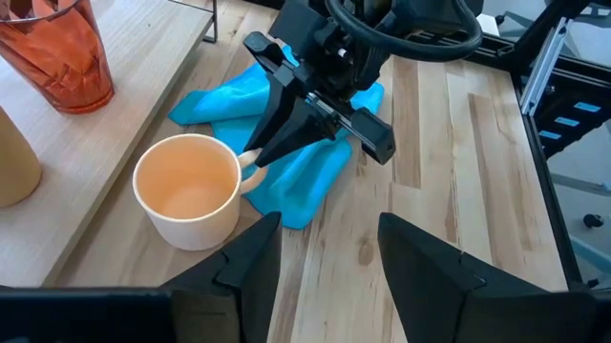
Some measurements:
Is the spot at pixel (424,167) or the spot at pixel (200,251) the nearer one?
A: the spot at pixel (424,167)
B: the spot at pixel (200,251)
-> B
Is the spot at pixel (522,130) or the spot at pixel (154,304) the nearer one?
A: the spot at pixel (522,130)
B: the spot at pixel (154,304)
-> B
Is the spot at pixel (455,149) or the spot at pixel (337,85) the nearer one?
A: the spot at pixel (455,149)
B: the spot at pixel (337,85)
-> B
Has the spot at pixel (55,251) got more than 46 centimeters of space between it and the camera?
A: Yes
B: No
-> B
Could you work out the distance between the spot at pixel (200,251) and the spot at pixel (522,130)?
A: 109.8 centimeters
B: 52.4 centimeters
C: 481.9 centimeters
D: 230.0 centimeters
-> B
